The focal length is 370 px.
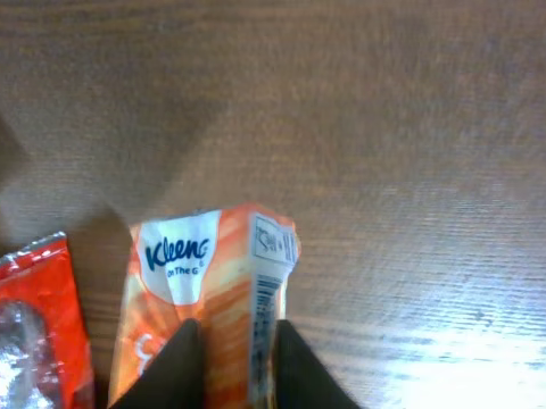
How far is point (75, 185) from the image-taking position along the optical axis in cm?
18.4

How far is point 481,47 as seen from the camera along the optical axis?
0.160 meters

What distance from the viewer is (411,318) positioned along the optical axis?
184 millimetres

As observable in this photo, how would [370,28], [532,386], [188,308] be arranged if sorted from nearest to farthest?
1. [188,308]
2. [370,28]
3. [532,386]

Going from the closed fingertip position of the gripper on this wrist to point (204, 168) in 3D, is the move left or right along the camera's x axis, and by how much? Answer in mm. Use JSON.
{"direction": "left", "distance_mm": 24}

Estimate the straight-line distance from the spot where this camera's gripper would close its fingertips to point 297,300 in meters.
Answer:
0.096

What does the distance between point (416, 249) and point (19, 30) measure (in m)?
0.221

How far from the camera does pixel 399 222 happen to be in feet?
0.577

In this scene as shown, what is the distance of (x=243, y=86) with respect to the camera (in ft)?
0.555

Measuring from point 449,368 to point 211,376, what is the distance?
0.511 feet

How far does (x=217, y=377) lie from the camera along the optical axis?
0.074 meters

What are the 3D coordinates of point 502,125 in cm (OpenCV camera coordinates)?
(9.6, -3.3, 16.5)

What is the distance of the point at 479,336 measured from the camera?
18.3 cm

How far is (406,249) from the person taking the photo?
17.8cm

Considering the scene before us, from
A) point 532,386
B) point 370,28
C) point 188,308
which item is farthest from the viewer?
point 532,386

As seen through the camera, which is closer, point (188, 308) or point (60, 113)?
point (188, 308)

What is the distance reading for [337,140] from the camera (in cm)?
17.1

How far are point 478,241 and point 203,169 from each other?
0.130 m

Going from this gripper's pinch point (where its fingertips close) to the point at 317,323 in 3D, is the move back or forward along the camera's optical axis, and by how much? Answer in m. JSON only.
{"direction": "forward", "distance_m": 0.094}

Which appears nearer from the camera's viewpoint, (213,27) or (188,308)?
(188,308)

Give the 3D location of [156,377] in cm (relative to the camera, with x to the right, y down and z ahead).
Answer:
(-2.0, 3.0, 6.2)

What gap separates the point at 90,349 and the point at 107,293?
0.124 ft

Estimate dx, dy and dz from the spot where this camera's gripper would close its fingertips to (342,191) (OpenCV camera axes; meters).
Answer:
(0.042, -0.041, 0.081)

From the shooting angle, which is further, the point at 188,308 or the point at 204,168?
the point at 204,168

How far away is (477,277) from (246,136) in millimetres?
124

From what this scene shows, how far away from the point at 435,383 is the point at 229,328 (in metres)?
0.156

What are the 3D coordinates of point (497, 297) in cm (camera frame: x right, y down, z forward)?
(10.2, 4.2, 17.9)
